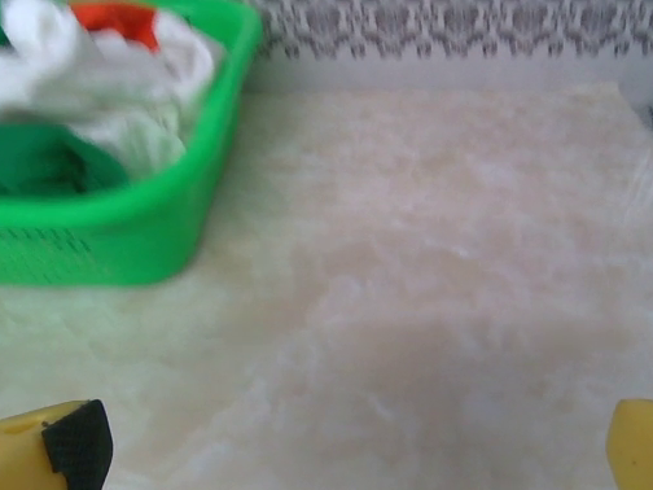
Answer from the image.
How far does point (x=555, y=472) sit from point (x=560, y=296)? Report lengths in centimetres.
10.8 cm

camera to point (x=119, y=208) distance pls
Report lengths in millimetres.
234 mm

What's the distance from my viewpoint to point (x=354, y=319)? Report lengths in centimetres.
29.8 cm

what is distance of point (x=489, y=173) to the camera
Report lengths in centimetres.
38.6 cm

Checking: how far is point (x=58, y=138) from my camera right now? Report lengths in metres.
0.241 m

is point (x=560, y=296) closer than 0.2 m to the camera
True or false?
false

